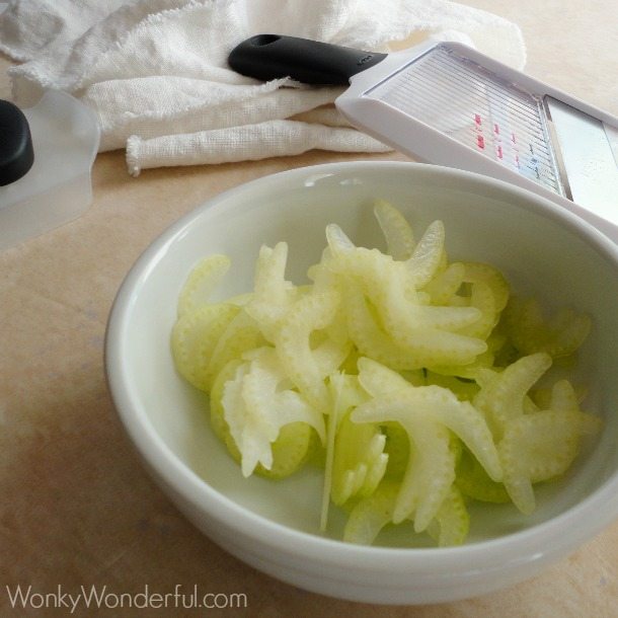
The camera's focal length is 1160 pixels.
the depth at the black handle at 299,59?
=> around 72.5 centimetres
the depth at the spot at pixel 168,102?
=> around 70.8 centimetres
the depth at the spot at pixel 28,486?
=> around 52.3 centimetres
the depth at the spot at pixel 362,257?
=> around 51.6 centimetres
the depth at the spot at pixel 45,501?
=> around 51.8 centimetres
